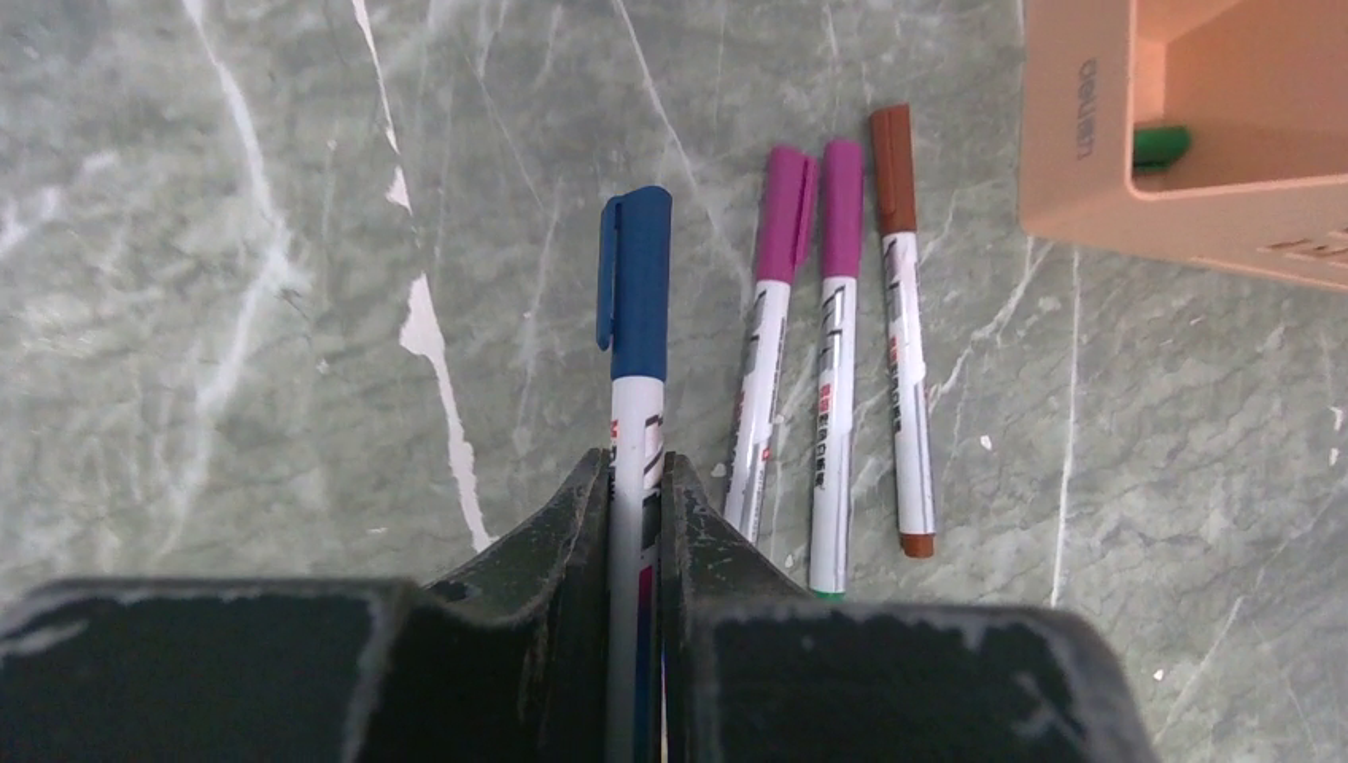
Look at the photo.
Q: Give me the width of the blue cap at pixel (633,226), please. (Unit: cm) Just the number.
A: 1.4
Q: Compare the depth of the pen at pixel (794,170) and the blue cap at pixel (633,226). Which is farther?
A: pen
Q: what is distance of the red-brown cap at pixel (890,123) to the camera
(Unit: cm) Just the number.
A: 21.1
